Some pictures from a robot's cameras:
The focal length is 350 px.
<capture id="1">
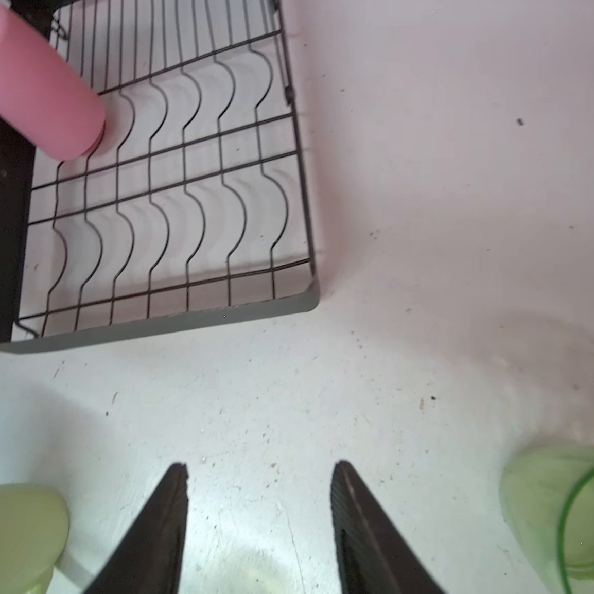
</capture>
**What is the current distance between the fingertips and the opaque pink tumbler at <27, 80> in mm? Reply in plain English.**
Close to 333 millimeters.

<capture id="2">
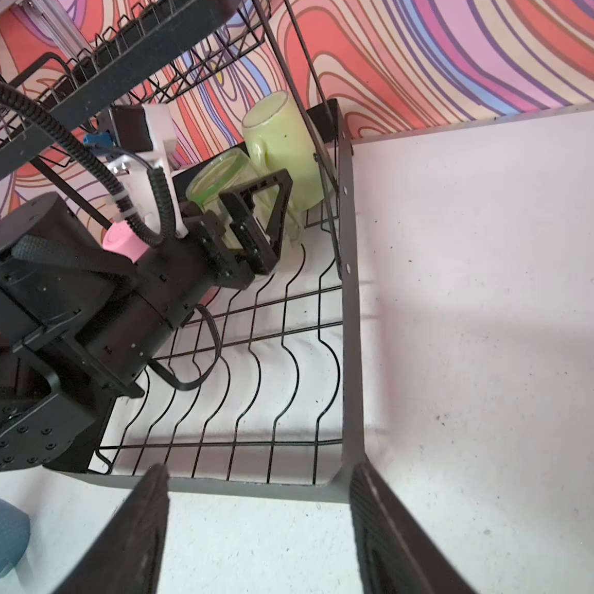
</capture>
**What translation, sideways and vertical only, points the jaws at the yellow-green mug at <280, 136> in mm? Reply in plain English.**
Correction is 34 millimeters right and 55 millimeters up.

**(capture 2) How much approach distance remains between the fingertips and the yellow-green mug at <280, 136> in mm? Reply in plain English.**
Roughly 320 millimeters.

